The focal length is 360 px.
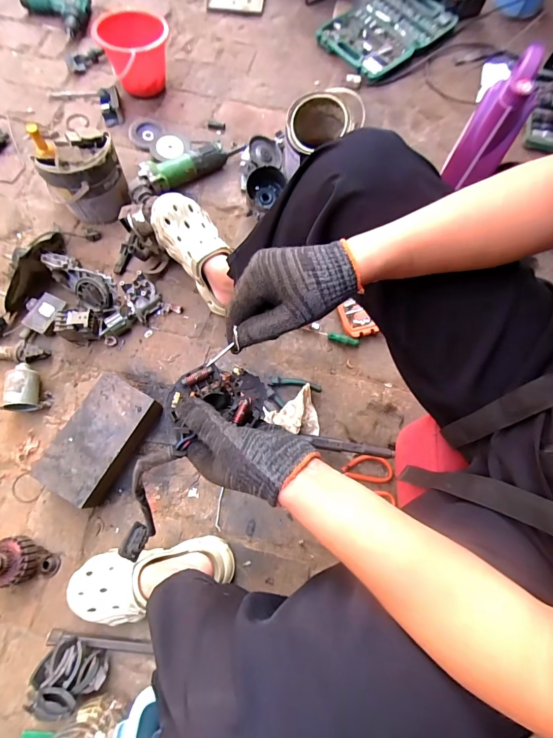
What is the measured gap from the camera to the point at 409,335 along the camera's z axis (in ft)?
1.48

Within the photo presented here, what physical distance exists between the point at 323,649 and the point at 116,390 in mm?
568

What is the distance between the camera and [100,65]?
0.96 metres

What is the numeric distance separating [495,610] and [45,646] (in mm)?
702

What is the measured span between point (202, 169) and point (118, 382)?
538 millimetres

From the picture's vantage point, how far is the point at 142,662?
2.043 feet

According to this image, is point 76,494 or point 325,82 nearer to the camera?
point 76,494

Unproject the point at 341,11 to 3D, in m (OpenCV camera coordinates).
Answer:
(0.182, -1.008, 1.027)

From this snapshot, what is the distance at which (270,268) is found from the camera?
31.3cm

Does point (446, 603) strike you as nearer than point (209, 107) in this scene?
Yes

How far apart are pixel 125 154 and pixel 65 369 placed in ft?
1.82

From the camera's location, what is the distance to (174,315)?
2.625 feet

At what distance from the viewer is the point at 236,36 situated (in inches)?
40.17

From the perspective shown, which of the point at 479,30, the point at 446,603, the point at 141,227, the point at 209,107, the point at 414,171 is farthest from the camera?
the point at 479,30

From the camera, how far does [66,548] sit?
65.8 cm

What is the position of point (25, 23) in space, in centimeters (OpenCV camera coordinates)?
(-67.2, -92.6, 97.7)

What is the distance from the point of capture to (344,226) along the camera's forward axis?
1.280ft

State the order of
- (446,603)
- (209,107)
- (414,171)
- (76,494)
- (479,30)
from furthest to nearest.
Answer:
(479,30) > (209,107) > (76,494) > (414,171) > (446,603)

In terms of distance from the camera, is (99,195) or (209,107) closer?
(99,195)

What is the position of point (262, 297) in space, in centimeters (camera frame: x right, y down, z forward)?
(-1.2, -6.3, 32.0)

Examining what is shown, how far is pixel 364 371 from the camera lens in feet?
2.62

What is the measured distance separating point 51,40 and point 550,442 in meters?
1.43

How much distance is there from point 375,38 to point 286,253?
3.686 feet
